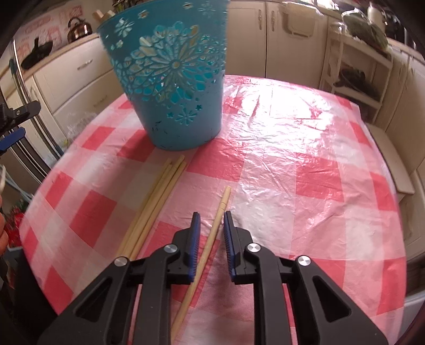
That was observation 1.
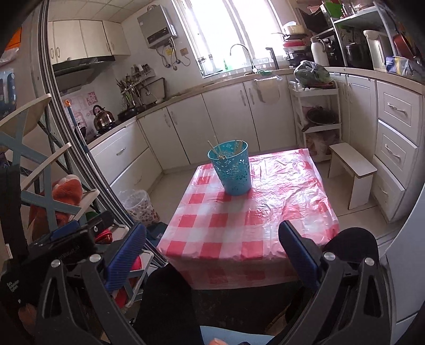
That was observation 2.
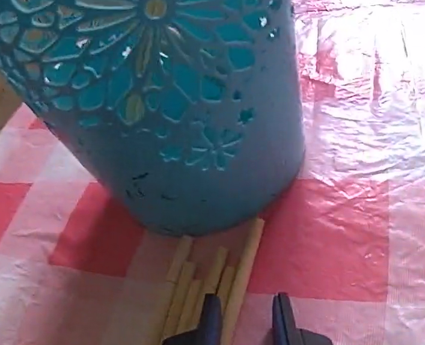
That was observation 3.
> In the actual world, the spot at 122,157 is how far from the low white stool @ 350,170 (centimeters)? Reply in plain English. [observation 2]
That's roughly 172 centimetres.
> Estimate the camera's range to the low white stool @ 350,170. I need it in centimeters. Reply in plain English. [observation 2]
Somewhere near 67 centimetres.
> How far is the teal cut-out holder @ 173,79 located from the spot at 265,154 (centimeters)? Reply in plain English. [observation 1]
That's roughly 12 centimetres.
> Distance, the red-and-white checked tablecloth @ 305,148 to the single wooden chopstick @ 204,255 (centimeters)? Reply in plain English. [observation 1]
It comes to 16 centimetres.
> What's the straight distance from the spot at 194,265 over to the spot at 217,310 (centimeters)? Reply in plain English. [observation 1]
My estimate is 5 centimetres.
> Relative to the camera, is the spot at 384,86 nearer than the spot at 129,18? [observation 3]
No.
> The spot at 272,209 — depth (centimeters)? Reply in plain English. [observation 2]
I'd say 46 centimetres.
